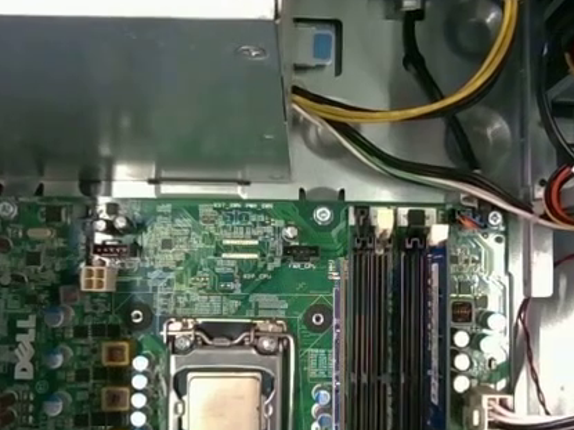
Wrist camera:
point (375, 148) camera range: 225 mm
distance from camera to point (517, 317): 234 mm
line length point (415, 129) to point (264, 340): 114 mm
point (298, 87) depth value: 226 mm
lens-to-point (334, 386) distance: 218 mm
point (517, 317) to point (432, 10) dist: 143 mm
